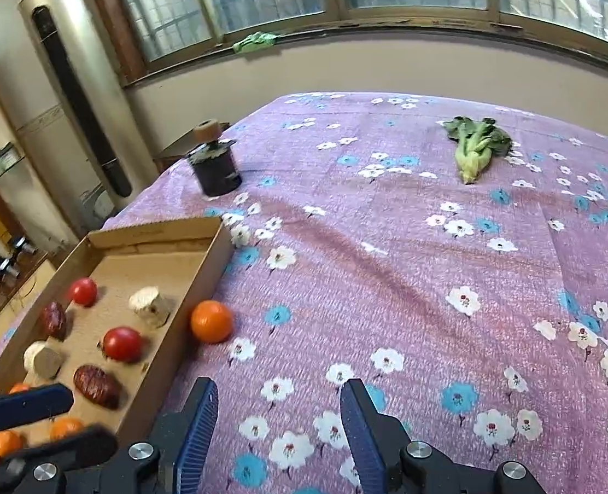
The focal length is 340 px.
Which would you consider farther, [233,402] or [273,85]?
[273,85]

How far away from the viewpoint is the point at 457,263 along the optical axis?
251mm

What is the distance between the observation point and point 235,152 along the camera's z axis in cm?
52.0

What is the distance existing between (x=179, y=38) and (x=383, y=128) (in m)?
1.839

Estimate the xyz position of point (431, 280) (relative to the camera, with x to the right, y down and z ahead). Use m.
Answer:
(0.097, 0.023, 0.244)

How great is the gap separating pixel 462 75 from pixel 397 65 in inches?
9.78

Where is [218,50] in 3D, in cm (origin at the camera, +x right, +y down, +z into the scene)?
(-38.0, -96.9, 139.9)

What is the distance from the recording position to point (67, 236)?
177.9 cm

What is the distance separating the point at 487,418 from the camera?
158 mm

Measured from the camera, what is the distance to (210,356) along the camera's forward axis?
231 mm

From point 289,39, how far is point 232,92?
43.4cm

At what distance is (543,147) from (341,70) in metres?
1.034

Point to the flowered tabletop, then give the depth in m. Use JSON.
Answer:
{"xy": [432, 273], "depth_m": 0.249}

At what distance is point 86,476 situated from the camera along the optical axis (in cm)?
5.7

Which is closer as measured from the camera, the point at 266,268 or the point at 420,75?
the point at 266,268

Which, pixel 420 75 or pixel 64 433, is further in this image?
pixel 420 75

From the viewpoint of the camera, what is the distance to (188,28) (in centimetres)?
160.9

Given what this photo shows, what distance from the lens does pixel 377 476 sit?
0.068m
